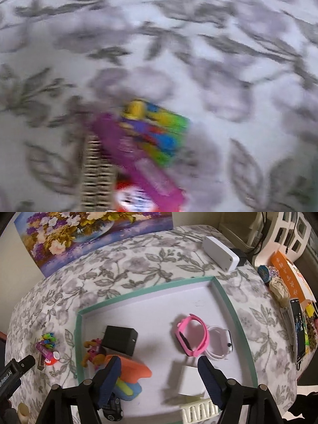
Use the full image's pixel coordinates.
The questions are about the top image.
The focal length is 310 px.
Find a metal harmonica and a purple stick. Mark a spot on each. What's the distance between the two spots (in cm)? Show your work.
Metal harmonica: pixel (97, 186), depth ~ 18.0 cm
Purple stick: pixel (135, 171), depth ~ 18.6 cm
Gap in the image plane ~ 2.4 cm
Depth gap = 18.6 - 18.0 = 0.6 cm
Distance = sqrt(gap in the image plane**2 + depth gap**2) = sqrt(2.4**2 + 0.6**2) = 2.5 cm
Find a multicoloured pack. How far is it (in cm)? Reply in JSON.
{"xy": [160, 126], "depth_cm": 20.1}
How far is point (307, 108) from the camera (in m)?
0.241
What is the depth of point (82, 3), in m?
0.284
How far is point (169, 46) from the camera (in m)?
0.262
